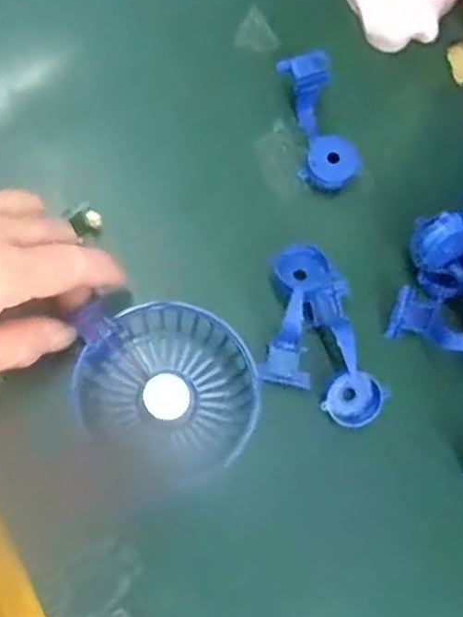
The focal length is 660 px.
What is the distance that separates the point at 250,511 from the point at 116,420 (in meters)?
0.123

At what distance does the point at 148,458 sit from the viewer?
1.117 ft

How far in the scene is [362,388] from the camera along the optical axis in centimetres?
35.3

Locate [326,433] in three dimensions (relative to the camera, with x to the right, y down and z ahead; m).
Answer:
(0.054, 0.074, 0.392)

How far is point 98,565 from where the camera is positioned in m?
0.323

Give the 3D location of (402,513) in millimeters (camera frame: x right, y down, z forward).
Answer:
(96, 118, 385)

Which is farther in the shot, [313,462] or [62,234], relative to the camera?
[313,462]

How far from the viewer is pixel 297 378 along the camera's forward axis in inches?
13.64

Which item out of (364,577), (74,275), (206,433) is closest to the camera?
(74,275)

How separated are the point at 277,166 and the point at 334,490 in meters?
0.196

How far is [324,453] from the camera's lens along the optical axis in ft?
1.302

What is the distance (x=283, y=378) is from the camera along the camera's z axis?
34.7 centimetres

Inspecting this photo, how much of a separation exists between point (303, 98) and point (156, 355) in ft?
0.556

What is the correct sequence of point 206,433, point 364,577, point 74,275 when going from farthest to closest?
1. point 364,577
2. point 206,433
3. point 74,275

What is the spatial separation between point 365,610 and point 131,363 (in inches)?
8.18

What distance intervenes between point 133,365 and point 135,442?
0.041 metres

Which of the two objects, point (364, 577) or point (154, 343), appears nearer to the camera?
point (154, 343)

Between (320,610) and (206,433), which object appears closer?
(206,433)

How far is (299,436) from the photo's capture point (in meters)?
0.393

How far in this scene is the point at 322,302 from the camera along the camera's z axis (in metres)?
0.356

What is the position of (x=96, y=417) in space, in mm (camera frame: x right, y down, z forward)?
(-73, 59, 345)

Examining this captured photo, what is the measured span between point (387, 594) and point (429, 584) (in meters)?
0.026

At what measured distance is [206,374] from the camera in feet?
1.147
